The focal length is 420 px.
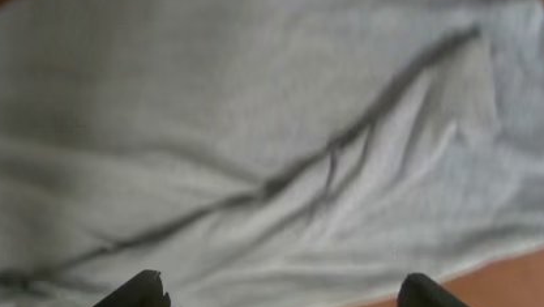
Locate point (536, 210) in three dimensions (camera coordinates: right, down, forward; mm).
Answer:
(148, 32, 233)

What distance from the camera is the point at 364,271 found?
27.8 centimetres

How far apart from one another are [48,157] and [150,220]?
4.63 inches

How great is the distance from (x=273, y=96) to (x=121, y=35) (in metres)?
0.136

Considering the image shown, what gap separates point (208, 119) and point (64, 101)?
14.2 centimetres

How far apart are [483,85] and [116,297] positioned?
22.5 centimetres

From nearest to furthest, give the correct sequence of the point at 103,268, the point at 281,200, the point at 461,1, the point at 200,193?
the point at 461,1
the point at 281,200
the point at 200,193
the point at 103,268

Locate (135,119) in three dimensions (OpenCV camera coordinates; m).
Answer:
(-0.107, -0.027, 0.334)

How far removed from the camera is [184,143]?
1.046 ft

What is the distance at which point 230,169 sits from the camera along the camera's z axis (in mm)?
306

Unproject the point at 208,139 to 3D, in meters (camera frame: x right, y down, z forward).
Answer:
(-0.046, -0.011, 0.310)

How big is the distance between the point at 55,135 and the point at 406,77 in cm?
29.6

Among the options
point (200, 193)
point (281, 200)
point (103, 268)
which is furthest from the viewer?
point (103, 268)

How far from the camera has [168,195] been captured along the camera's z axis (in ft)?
1.086

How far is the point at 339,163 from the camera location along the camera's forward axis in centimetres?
27.4

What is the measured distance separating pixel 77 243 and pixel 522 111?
358mm

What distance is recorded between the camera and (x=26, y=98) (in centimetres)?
37.8

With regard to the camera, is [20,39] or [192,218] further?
[20,39]

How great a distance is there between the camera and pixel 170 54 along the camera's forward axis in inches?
12.30

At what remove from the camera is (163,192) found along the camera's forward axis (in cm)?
33.3

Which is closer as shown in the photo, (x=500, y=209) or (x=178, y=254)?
(x=500, y=209)

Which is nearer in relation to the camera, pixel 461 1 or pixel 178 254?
pixel 461 1

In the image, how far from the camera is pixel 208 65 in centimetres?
30.2
